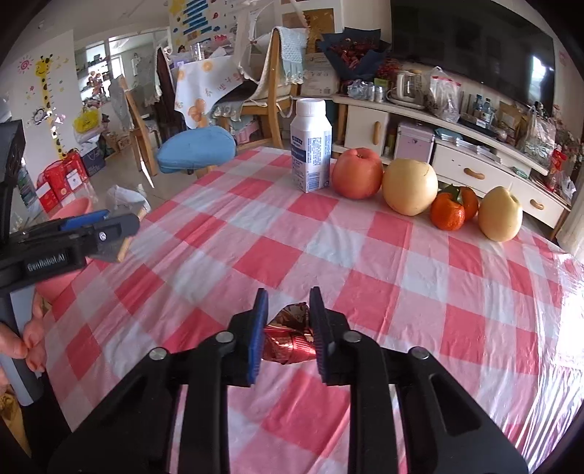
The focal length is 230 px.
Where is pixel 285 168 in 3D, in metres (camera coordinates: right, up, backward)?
(-0.006, 0.128, -0.397)

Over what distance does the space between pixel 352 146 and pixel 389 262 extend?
124.7 centimetres

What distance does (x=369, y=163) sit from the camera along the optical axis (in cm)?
27.3

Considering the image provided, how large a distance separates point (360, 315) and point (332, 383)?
12.8cm

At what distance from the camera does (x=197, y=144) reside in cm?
63.2

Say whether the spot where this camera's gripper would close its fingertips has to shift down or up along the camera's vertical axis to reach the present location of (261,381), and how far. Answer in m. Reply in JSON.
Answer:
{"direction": "down", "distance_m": 0.074}

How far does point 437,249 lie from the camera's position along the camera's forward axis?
23.2cm

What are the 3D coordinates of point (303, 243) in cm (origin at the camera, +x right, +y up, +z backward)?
(1.7, -0.6, -25.4)

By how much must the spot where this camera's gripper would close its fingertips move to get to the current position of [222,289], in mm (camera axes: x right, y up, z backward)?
(-67, -15, -83)

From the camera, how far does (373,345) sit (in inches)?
2.81

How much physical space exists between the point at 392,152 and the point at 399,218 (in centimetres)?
112.8

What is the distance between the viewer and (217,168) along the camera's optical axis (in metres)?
0.422

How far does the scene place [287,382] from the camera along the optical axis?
145 mm

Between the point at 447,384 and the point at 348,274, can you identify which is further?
the point at 348,274

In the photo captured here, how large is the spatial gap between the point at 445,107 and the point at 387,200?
1.086m

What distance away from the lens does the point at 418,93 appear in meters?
0.932

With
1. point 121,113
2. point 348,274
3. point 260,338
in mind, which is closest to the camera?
point 260,338

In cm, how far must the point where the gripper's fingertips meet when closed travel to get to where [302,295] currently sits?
7.6

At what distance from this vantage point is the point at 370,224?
271mm

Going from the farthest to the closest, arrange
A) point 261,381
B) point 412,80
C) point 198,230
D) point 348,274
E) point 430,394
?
1. point 412,80
2. point 198,230
3. point 348,274
4. point 261,381
5. point 430,394

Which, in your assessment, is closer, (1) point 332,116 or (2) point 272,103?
(2) point 272,103

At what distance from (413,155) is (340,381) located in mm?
1317

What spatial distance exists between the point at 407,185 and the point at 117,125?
3.793 metres

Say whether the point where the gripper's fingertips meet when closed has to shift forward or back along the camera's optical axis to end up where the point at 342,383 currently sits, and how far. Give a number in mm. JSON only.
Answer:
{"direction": "back", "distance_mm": 63}

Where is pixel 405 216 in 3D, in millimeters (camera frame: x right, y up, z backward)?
(163, 30, -280)

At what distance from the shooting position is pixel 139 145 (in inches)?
60.20
